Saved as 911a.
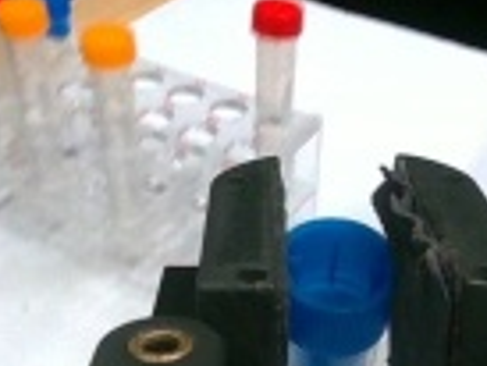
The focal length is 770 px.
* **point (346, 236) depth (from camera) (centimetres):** 9
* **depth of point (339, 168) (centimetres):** 44
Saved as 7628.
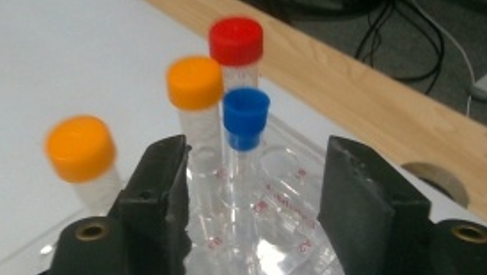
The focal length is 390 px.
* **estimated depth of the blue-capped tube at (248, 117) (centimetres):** 13
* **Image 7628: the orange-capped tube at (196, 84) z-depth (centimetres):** 14
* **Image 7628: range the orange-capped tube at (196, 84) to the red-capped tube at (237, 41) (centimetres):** 2
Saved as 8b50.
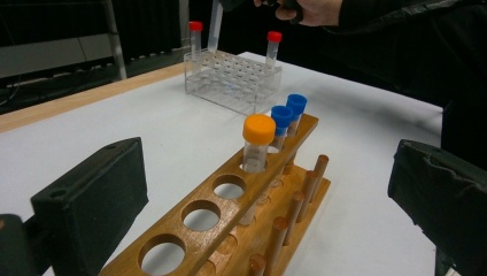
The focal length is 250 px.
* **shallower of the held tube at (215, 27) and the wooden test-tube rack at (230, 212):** wooden test-tube rack
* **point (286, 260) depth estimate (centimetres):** 20
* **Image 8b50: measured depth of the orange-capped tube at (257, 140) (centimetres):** 16
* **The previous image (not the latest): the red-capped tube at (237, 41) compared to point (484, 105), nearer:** red-capped tube at (237, 41)
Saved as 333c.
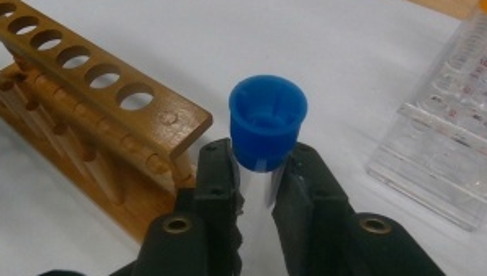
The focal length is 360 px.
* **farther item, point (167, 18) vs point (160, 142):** point (167, 18)
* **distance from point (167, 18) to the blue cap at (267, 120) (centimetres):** 36
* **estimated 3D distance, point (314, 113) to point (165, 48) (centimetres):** 17
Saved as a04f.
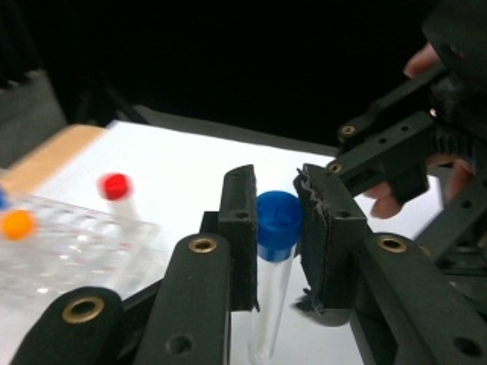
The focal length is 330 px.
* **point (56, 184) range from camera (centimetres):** 44
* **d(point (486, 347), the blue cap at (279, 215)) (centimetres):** 5
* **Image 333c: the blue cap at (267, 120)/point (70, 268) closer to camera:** blue cap at (267, 120)
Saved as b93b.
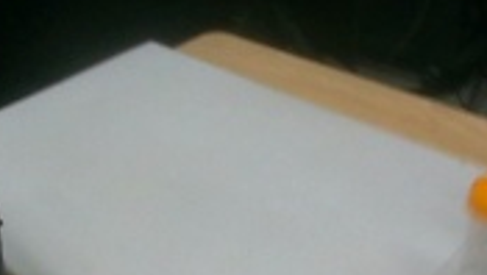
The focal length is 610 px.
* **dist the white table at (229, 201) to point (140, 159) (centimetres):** 10
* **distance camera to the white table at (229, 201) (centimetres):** 45
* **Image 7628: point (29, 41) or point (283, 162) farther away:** point (29, 41)
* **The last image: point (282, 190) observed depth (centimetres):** 46
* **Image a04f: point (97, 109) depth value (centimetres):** 147
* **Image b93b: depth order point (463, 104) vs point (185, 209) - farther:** point (463, 104)
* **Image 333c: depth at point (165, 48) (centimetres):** 37
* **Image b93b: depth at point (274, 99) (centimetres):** 58
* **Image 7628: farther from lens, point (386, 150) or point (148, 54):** point (148, 54)
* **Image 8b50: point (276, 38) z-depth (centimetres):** 39
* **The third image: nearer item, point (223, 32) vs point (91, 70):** point (223, 32)
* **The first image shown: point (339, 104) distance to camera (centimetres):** 49
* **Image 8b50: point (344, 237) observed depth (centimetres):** 24
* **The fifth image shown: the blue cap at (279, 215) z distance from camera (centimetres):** 9
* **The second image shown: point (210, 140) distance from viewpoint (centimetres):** 15
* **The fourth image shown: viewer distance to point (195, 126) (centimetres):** 19
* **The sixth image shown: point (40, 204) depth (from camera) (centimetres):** 47
